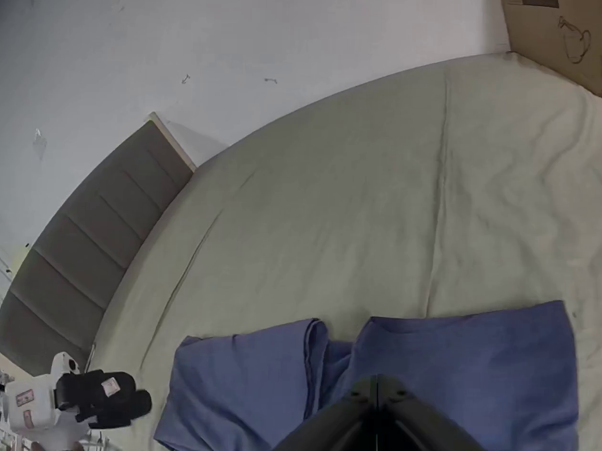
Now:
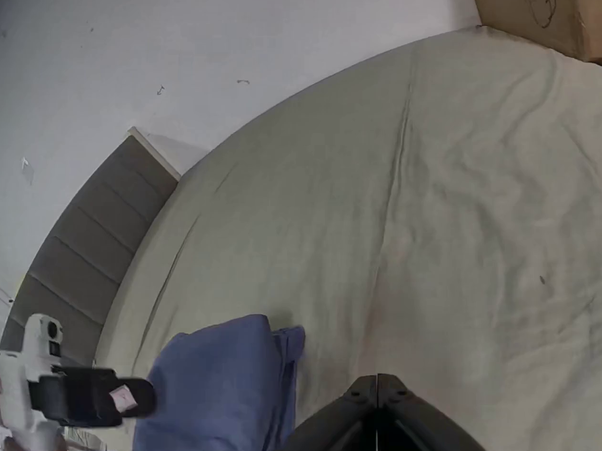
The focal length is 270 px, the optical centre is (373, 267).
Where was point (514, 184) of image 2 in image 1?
[550, 223]
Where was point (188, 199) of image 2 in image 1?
[206, 192]
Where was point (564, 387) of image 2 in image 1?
[588, 406]
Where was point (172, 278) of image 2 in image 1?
[190, 273]
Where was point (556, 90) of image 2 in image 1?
[587, 131]
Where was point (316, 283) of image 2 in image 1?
[361, 299]
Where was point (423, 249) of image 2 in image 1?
[468, 276]
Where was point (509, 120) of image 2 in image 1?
[545, 158]
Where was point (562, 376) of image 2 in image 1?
[587, 397]
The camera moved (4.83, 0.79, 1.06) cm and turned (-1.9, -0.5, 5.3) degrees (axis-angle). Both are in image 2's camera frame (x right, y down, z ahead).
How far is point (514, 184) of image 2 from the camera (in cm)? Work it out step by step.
Match in image 1: (550, 223)
Lens distortion: too large to triangulate
Depth by eye ≈ 23.0 cm
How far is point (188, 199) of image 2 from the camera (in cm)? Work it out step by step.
Match in image 1: (206, 192)
Lens distortion: too large to triangulate
Depth by eye ≈ 69.7 cm
